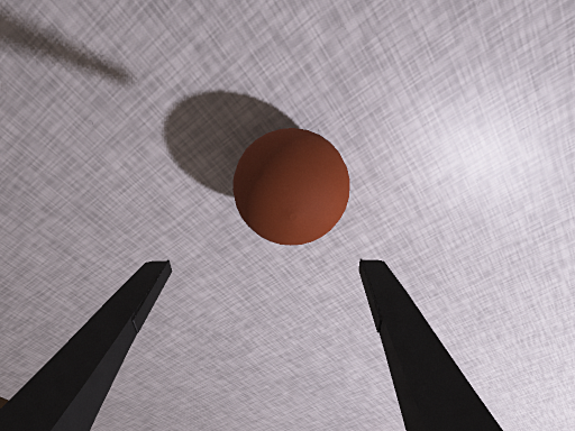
Need depth of the ball at (291, 186) from the camera.
13.8 cm
how far is it the point at (336, 153) to the point at (346, 181)
1.6 cm
Looking at this photo, what's the depth of the point at (372, 53)?
16.7 cm
Give an estimate of the distance between the ball at (291, 186) and the point at (153, 47).
11.3 cm
please estimate depth for the point at (573, 322)
28.7 cm
Report the depth value at the point at (346, 181).
15.4 cm
Calculate the distance from the point at (573, 322) to the point at (563, 148).
19.8 cm
